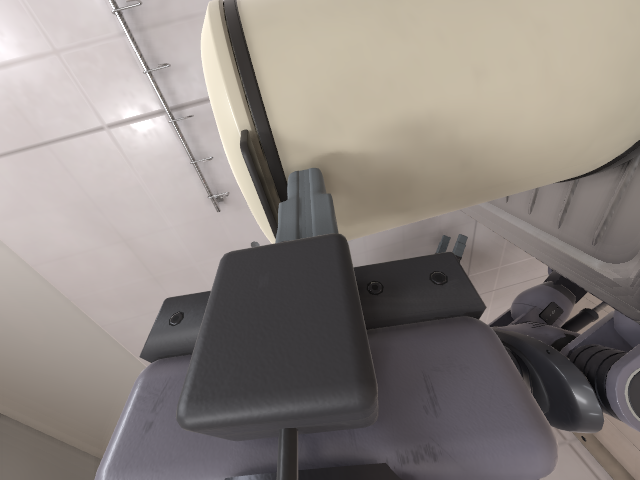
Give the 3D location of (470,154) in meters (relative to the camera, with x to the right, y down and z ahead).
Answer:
(0.116, -0.066, 0.186)

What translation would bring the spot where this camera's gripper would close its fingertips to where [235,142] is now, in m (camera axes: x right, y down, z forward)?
(-0.049, -0.032, 0.007)

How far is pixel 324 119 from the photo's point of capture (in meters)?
0.16

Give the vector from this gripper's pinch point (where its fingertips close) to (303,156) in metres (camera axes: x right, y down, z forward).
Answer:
(-0.004, -0.025, 0.012)

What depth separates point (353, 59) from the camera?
15.5 centimetres

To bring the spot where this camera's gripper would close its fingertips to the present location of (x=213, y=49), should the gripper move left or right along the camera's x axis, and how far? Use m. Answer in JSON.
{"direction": "left", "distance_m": 0.061}

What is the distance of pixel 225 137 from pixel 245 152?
0.141 ft

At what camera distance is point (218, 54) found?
0.15 meters

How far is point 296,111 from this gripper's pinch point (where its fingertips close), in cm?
5.1

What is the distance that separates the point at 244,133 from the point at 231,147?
0.075 ft

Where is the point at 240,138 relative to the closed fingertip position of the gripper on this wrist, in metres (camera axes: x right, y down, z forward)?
(-0.040, -0.028, -0.010)

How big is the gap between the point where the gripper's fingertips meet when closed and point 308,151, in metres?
0.03

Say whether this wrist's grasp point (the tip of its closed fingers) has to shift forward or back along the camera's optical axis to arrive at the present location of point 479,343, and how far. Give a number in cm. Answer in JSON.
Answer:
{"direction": "back", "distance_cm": 10.1}

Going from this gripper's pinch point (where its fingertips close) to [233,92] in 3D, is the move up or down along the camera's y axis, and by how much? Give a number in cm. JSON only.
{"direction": "up", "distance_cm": 5.9}

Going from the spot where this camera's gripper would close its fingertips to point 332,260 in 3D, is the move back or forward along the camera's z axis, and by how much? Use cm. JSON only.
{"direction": "back", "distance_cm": 10.4}

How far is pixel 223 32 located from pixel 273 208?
115mm

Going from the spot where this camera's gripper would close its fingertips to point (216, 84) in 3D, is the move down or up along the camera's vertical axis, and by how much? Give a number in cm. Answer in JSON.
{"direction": "up", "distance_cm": 6.8}

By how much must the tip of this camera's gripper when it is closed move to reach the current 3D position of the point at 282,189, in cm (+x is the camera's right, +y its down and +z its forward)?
(-2.0, -0.3, 1.9)

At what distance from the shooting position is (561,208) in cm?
32.5

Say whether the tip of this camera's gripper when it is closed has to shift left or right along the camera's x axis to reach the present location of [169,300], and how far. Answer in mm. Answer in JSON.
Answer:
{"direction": "left", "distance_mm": 43}
